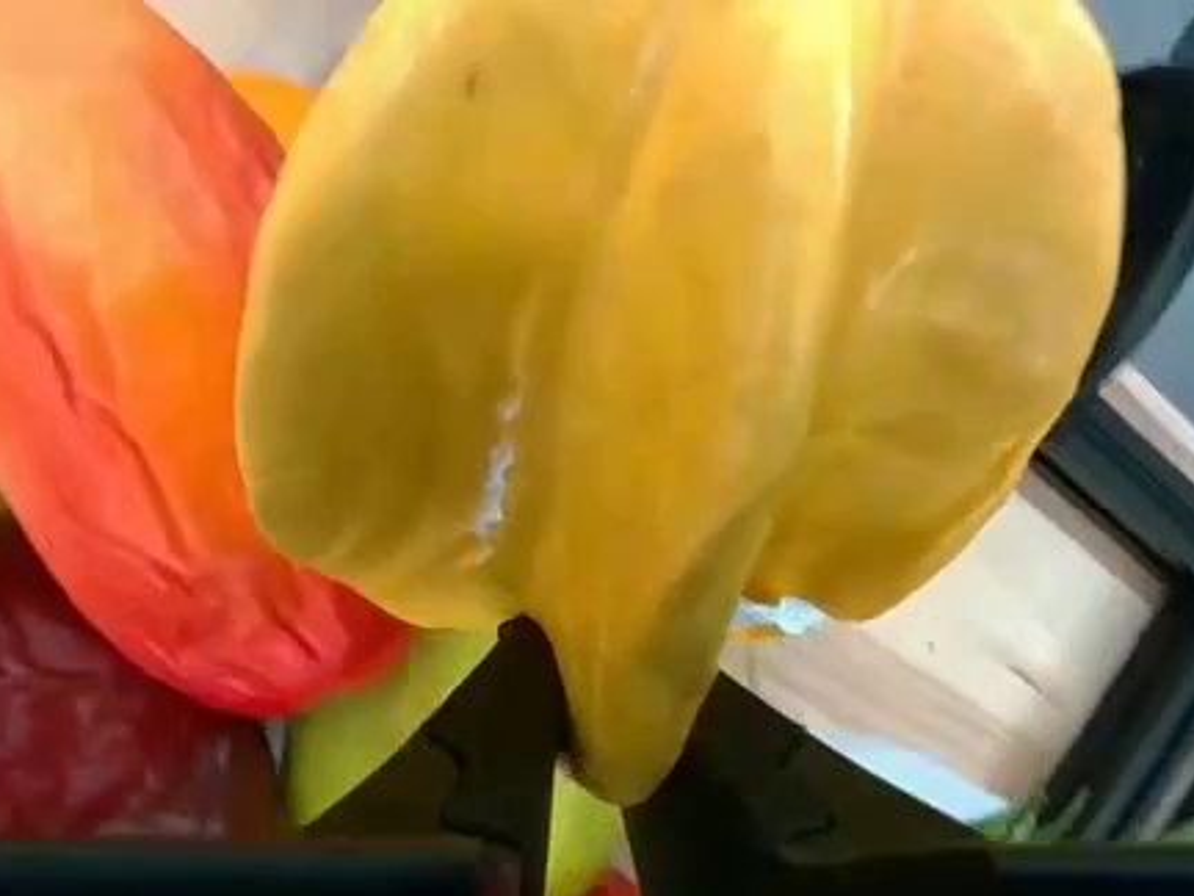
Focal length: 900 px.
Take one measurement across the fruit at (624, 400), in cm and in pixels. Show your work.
Actual size ≈ 7.3 cm
Edges: (239, 400), (1065, 400)
Apparent size = 1065 − 239 = 826 px
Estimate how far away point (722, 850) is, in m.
0.067
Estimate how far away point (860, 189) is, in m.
0.066
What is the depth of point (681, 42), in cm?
6.4
